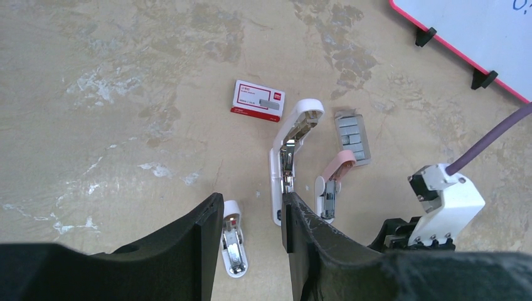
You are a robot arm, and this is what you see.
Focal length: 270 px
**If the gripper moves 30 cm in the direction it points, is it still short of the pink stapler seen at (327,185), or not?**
No

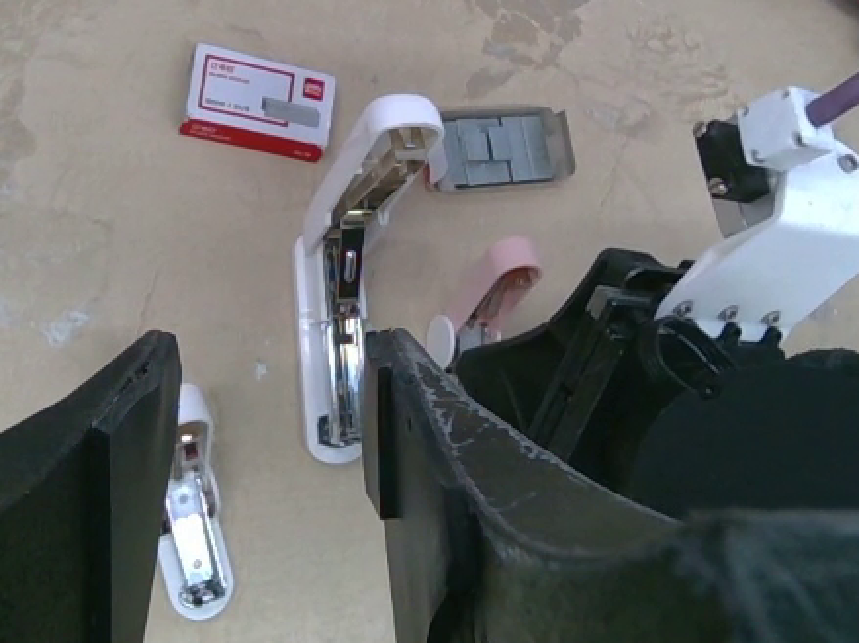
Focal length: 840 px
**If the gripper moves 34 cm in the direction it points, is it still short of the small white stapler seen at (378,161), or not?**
No

